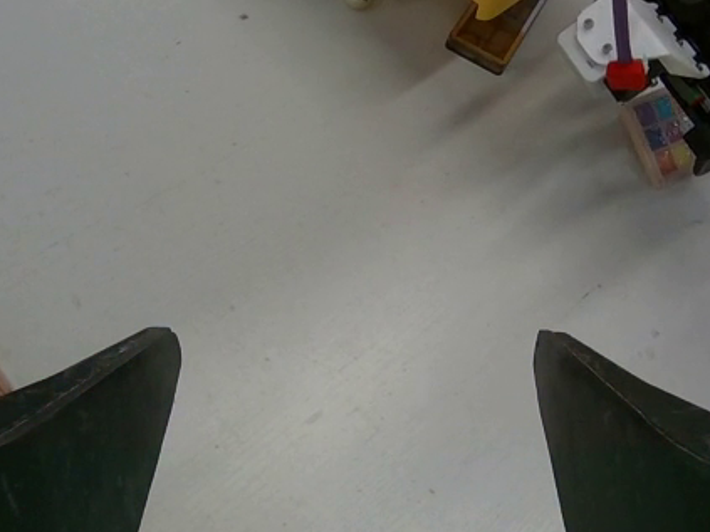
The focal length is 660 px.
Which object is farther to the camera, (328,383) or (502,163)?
(502,163)

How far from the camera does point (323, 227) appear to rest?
1.430 feet

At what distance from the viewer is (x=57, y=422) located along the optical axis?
0.322ft

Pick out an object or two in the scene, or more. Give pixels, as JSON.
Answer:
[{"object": "brown palette", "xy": [499, 31]}]

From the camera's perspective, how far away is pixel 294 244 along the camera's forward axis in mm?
427

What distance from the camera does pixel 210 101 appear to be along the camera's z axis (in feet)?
1.530

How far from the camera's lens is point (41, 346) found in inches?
14.77

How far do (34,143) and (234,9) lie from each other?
0.592ft

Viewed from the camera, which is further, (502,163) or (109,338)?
(502,163)

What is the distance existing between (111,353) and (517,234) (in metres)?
0.368

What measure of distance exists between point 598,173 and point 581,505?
416mm

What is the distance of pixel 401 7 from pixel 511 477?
1.219 feet

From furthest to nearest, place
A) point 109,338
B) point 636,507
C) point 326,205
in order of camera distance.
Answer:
point 326,205 > point 109,338 > point 636,507

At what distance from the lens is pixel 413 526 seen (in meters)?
0.361

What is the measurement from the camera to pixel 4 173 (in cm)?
41.9

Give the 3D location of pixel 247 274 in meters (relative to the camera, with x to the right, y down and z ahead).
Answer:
(-0.066, 0.005, 0.413)

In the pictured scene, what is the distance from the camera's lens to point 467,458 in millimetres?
382

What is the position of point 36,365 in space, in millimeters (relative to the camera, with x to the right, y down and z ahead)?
(-177, 55, 370)
